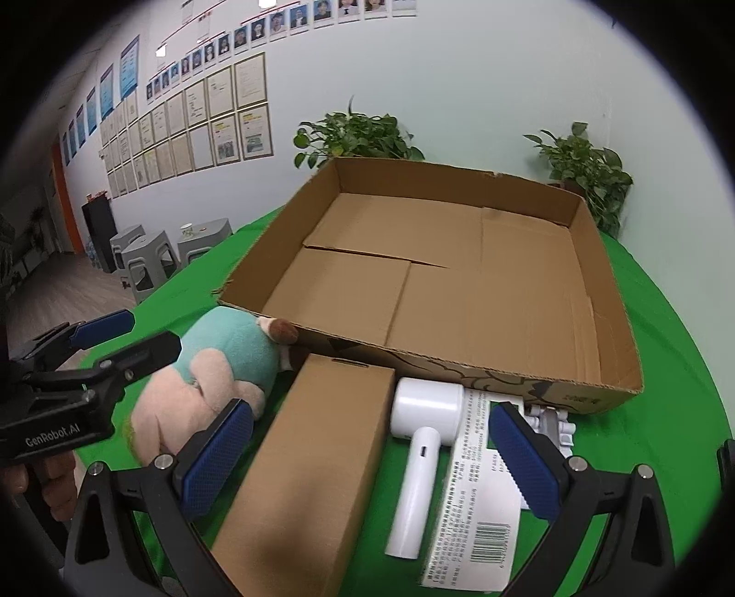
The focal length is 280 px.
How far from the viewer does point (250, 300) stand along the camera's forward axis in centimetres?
32.6

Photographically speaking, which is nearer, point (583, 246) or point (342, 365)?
point (342, 365)

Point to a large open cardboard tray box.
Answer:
(459, 362)

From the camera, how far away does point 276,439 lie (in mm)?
196

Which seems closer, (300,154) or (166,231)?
(300,154)

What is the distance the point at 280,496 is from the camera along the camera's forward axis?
160mm

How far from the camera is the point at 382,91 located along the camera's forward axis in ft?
3.117

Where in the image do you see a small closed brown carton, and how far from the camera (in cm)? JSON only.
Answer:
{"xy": [317, 464], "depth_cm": 18.1}

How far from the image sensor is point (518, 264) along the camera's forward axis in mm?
362

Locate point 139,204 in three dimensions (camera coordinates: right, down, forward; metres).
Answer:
(-2.203, -1.086, 1.868)

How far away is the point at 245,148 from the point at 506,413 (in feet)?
5.845

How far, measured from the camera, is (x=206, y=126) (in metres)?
1.267

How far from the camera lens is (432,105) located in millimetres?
930

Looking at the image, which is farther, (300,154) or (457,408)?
(300,154)

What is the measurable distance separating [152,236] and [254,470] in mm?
2119

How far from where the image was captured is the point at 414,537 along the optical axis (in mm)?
157

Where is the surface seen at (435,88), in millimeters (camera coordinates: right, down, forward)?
(275, -962, 876)

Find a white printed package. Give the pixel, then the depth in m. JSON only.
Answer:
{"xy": [483, 495], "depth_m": 0.171}

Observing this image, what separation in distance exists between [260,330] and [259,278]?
0.123 metres

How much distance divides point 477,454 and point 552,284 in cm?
26.9
